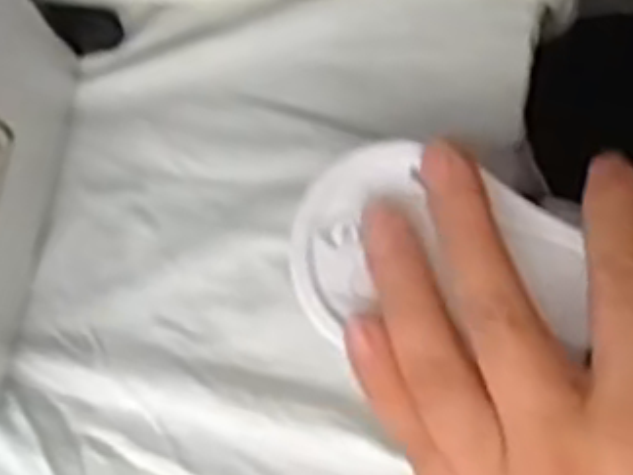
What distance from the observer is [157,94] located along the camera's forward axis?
398mm

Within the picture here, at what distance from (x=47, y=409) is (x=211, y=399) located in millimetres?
54

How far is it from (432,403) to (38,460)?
13.9cm

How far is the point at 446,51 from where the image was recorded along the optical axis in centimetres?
38.7

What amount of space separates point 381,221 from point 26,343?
138 mm

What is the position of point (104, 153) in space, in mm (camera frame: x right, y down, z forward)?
(-71, -29, 397)

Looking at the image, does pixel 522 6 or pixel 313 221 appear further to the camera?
pixel 522 6

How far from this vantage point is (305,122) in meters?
0.388

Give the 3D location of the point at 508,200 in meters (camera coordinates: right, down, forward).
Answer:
(0.054, -0.010, 0.320)

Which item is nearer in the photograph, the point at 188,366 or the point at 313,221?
the point at 313,221

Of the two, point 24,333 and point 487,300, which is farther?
point 24,333

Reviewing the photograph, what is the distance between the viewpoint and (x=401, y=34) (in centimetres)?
39.1

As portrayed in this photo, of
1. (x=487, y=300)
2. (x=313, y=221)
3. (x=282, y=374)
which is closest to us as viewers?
(x=487, y=300)

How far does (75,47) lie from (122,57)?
0.016 meters

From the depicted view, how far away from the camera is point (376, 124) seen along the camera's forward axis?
1.262 ft

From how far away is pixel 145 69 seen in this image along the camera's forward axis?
398 millimetres

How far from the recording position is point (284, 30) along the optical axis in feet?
1.294

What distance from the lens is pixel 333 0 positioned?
1.286 ft

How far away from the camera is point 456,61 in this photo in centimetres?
38.5

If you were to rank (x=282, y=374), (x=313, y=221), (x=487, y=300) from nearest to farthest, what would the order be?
(x=487, y=300)
(x=313, y=221)
(x=282, y=374)

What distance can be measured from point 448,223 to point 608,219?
0.043 m

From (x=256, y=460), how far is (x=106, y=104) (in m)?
0.130

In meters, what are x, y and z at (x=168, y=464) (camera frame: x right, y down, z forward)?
(-0.046, 0.071, 0.372)
